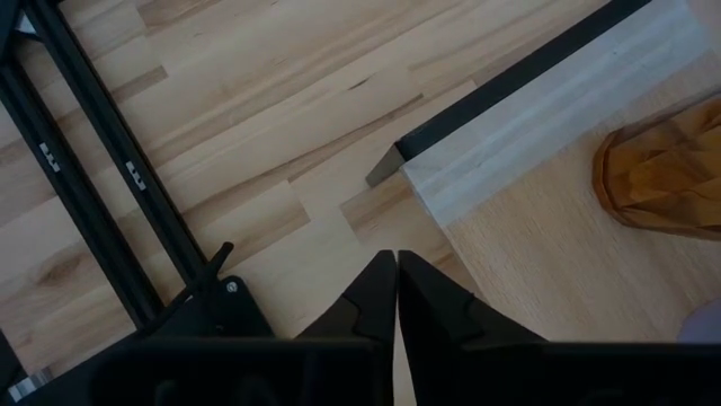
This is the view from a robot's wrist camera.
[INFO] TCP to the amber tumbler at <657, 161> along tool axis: 6.5 centimeters
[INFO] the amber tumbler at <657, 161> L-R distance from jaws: 12.3 centimeters to the right
